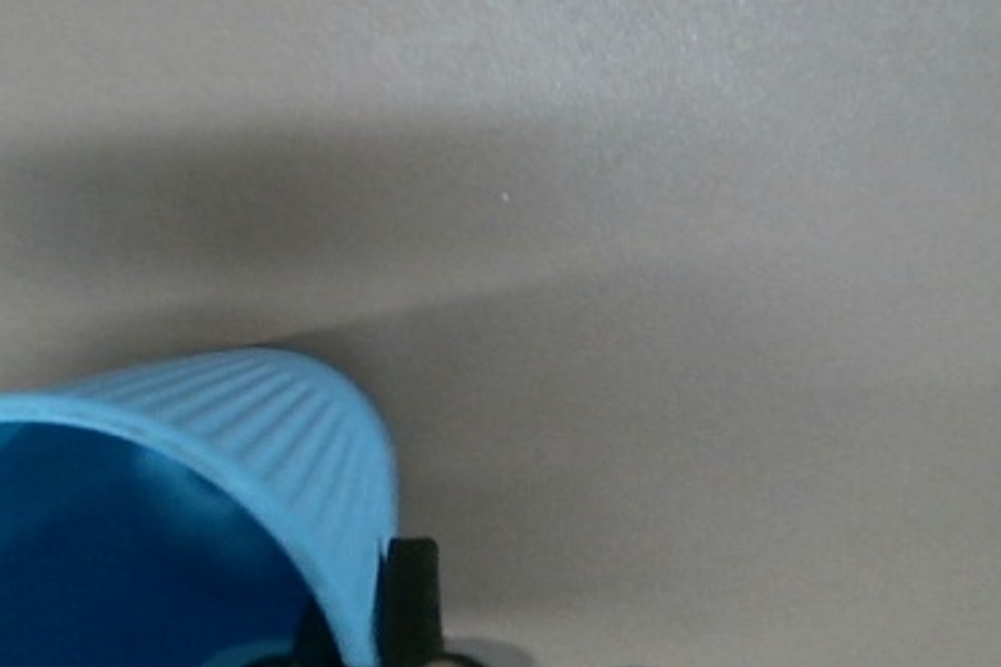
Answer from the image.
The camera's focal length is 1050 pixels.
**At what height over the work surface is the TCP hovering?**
Roughly 6.5 centimeters.

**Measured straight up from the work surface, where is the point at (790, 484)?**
Roughly 0.0 centimeters.

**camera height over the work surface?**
Roughly 22.2 centimeters.

